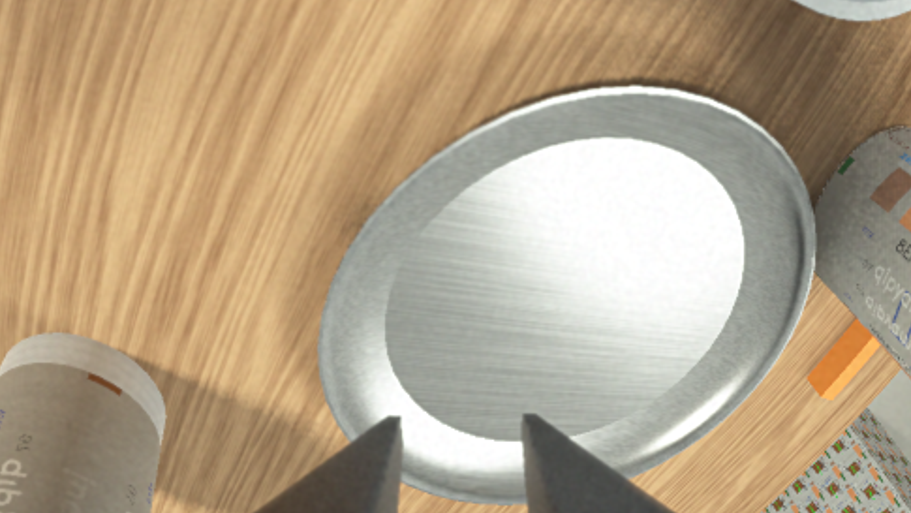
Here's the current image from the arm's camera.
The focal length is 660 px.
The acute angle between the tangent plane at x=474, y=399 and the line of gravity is 90 degrees.
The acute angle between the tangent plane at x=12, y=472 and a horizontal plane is 90 degrees.
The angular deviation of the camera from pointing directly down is 36 degrees.
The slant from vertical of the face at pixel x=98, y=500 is 0 degrees.
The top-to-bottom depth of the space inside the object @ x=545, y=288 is 0.6 inches.
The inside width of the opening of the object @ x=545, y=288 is 6.9 inches.
